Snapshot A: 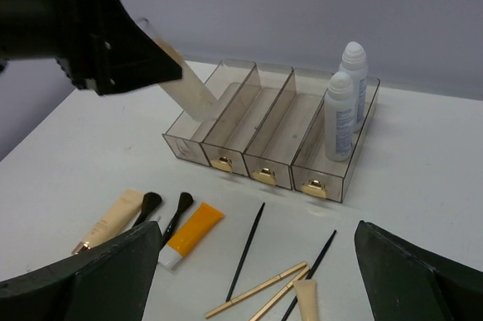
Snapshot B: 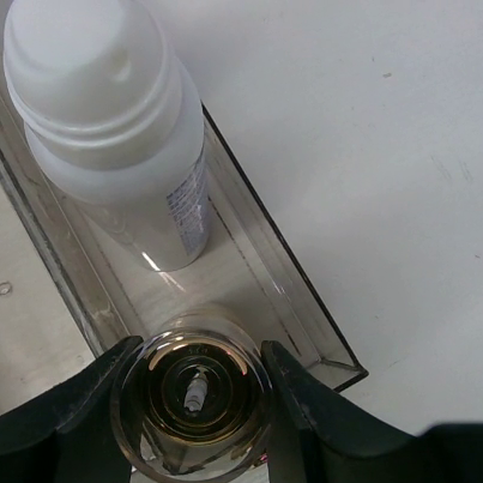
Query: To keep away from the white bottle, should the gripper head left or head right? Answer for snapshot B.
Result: right
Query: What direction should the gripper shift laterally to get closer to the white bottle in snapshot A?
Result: right
